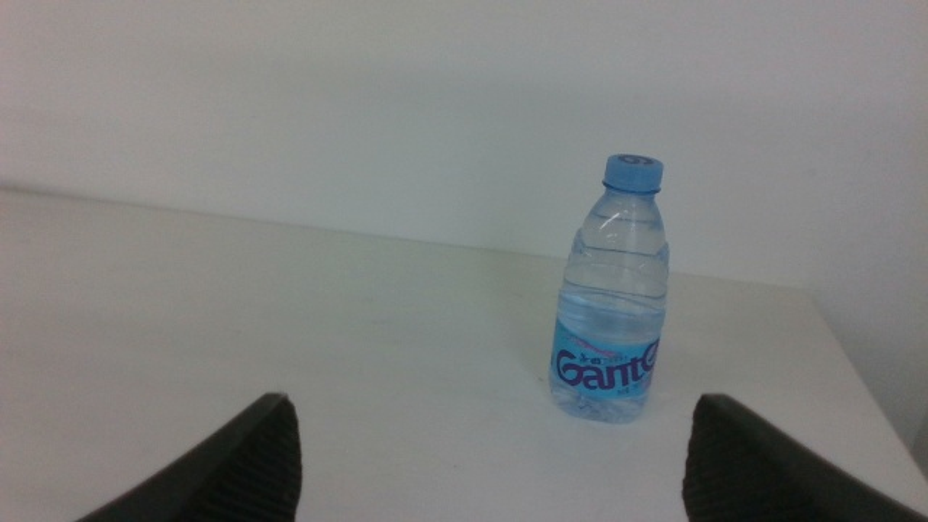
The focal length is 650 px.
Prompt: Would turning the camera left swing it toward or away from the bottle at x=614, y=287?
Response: Away from.

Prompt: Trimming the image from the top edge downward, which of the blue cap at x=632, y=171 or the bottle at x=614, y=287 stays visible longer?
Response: The bottle.

